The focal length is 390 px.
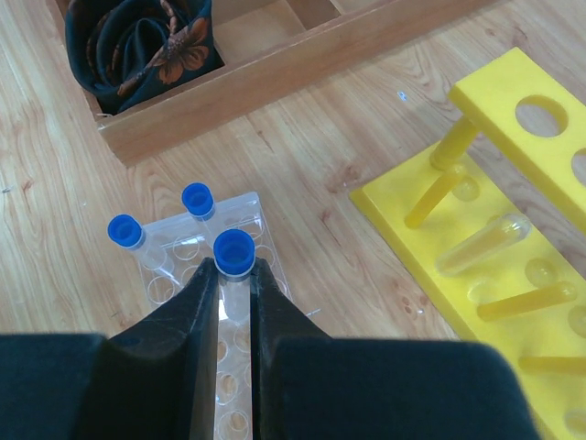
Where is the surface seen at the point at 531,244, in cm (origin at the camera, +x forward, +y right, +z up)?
(24.4, 13.8, -1.4)

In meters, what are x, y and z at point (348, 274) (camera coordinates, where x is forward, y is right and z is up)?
(0.247, 0.033, -0.033)

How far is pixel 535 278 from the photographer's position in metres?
0.24

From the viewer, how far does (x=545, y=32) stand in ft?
1.05

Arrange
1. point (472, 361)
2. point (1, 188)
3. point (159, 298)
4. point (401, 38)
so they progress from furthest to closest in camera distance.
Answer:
1. point (401, 38)
2. point (1, 188)
3. point (159, 298)
4. point (472, 361)

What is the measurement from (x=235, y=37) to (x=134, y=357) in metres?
0.31

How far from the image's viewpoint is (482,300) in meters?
0.23

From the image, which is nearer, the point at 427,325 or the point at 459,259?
the point at 459,259

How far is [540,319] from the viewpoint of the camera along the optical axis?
9.04 inches

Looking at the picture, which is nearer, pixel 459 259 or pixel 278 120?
pixel 459 259

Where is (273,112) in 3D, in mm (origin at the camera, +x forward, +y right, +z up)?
(286, -15, 78)

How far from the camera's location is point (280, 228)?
0.26 meters

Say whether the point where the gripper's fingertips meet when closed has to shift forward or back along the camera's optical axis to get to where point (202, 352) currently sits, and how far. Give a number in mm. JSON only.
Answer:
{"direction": "back", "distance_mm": 62}

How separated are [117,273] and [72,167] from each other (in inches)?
3.45

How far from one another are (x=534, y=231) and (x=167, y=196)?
22.8cm

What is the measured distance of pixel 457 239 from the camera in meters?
0.24

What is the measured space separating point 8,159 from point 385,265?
0.27m

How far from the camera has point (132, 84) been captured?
0.22 m

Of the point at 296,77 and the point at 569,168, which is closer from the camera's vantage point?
the point at 569,168

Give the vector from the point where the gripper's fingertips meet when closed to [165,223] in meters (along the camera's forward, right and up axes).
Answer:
(0.072, -0.052, 0.017)

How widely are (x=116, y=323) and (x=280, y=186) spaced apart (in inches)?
5.32

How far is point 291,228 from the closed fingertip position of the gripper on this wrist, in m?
0.11

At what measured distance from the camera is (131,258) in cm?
24.3

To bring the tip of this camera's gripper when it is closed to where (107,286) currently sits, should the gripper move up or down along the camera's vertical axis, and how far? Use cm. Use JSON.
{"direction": "down", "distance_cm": 2.3}

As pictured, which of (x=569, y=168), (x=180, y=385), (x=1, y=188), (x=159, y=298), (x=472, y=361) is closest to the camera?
(x=472, y=361)

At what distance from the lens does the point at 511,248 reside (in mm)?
243

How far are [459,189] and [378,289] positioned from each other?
8.0 centimetres
